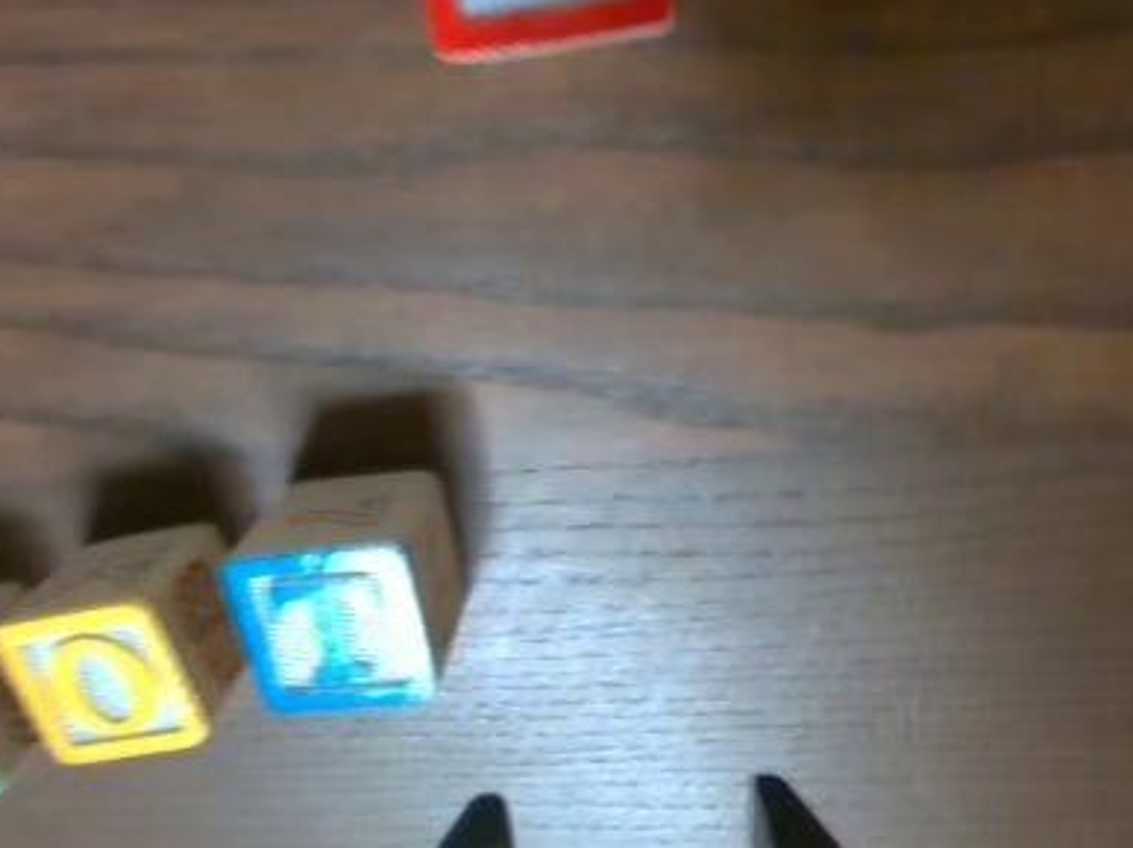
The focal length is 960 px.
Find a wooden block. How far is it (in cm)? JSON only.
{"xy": [341, 573], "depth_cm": 15.0}
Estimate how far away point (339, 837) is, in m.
0.215
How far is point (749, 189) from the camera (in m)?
0.151
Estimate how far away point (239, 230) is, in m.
0.158
